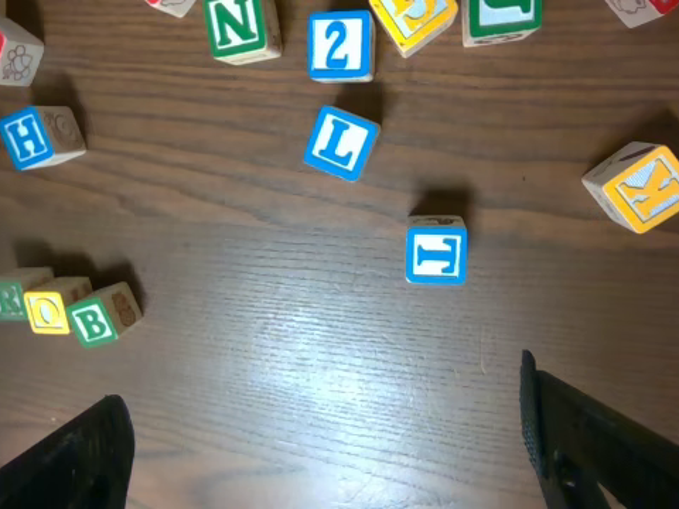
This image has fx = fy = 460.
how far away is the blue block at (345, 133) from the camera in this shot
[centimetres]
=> 22.8 cm
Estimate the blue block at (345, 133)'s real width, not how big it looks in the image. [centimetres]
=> 3.1 cm
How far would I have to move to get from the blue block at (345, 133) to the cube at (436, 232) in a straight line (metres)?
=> 0.067 m
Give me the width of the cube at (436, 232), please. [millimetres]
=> 29 mm
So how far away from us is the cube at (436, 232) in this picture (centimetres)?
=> 23.2 cm
